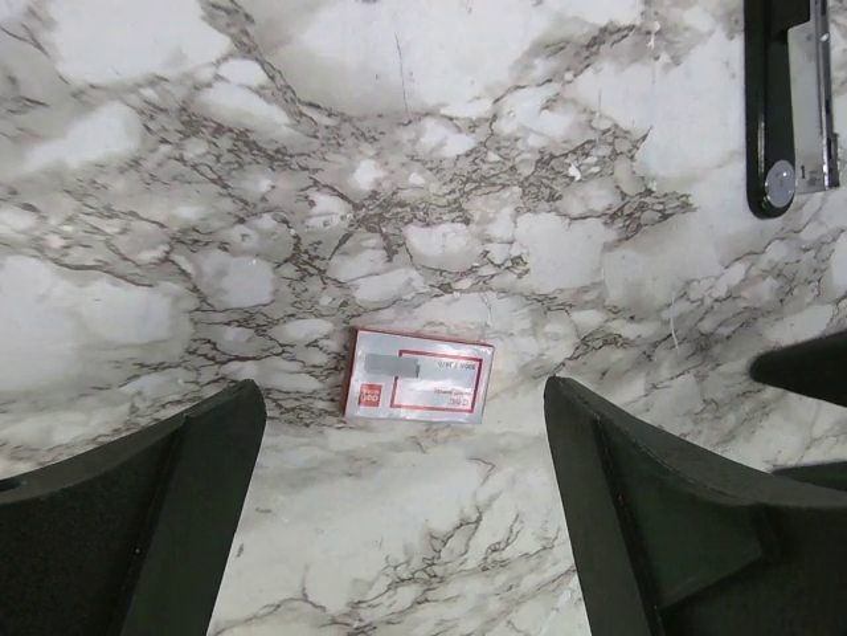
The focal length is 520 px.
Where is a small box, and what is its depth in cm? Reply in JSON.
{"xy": [404, 376], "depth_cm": 23.2}
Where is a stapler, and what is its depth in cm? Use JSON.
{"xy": [792, 145], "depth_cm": 31.8}
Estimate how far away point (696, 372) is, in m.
0.325
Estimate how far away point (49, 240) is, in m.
0.183
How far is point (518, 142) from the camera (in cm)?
25.3
